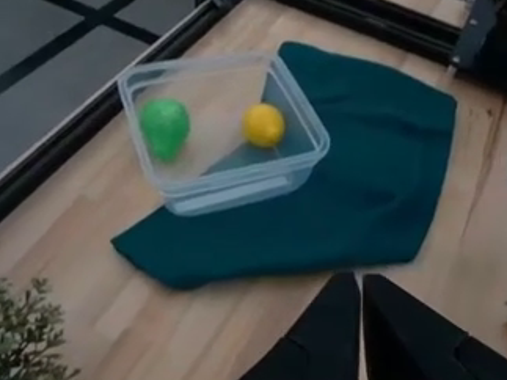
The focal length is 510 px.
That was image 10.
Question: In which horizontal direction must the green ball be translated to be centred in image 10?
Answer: Right.

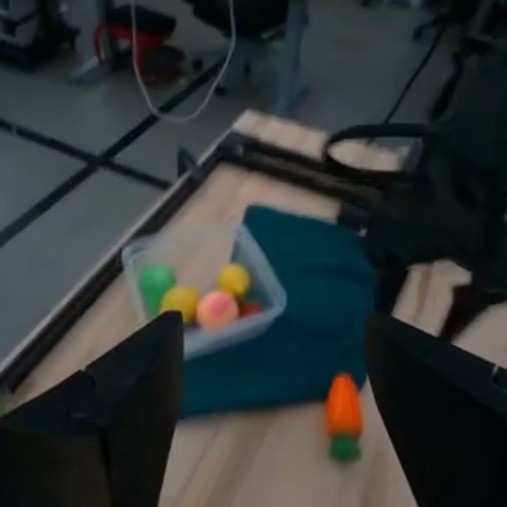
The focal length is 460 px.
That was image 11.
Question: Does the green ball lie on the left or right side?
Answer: Left.

